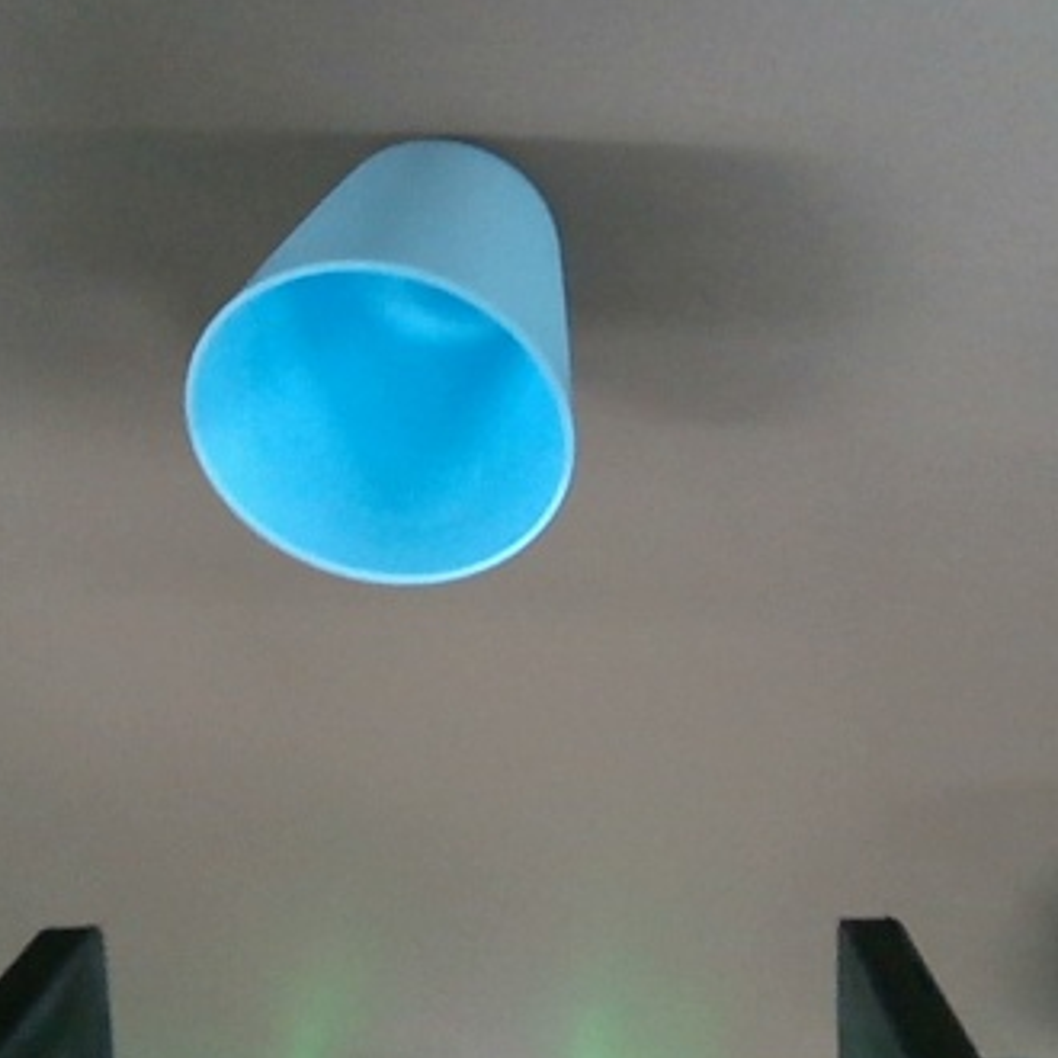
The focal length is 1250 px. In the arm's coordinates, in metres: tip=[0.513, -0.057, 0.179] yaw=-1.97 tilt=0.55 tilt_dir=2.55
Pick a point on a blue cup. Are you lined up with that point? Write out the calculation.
Blue cup: at (383, 383)
Spot straight below the gripper: (560, 453)
Offset right in the picture ≈ -0.050 m
Offset up in the picture ≈ -0.021 m (measured in the arm's xy plane; from this camera angle, the point appears above the landing spot)
Picture right, in the arm's axes = (cos(yaw), sin(yaw)) = (cos(-1.97), sin(-1.97)) = (-0.389, -0.921)
Picture up, in the arm's axes = (-sin(yaw), cos(yaw)) = (0.921, -0.389)
Move = offset right * picture right + offset up * picture up = -0.050 * (-0.389, -0.921) + (-0.021) * (0.921, -0.389) = (0.000, 0.054) m
Goal = tip + move = (0.513, -0.057) + (0.000, 0.054) = (0.513, -0.003) m
Distance to move = sqrt(0.000^2 + 0.054^2) = 0.054 m
Lined up (within 0.02 m)? 0.054 >= 0.02, so no
